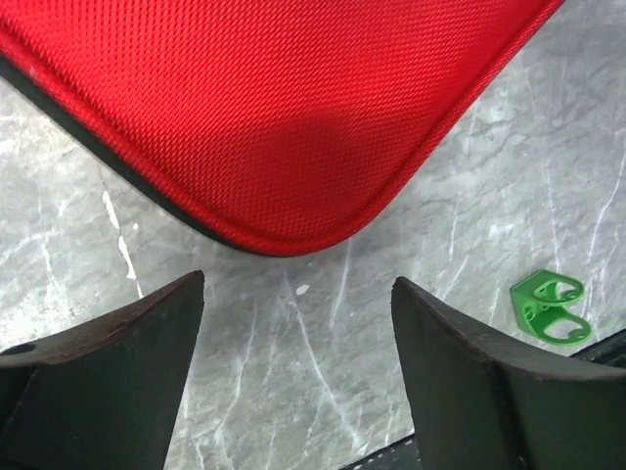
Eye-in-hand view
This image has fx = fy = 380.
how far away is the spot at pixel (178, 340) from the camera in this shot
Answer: 4.8 inches.
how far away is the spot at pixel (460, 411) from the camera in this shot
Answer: 3.2 inches.
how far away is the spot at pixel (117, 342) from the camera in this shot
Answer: 3.3 inches.
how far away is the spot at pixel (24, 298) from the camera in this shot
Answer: 7.0 inches.
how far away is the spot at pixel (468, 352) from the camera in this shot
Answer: 3.1 inches.
